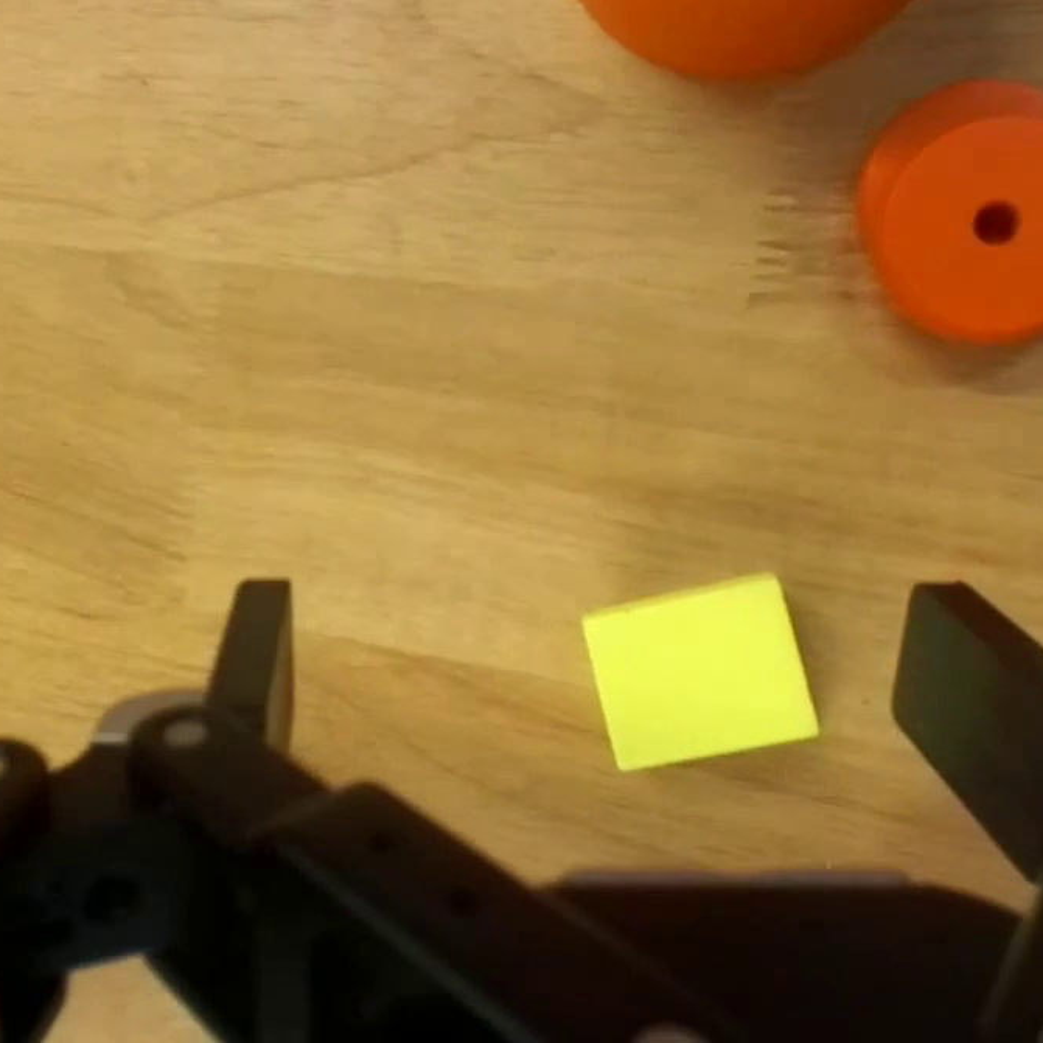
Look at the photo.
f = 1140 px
Question: Edge to edge, how wide is the yellow block?
Answer: Roughly 0.033 m

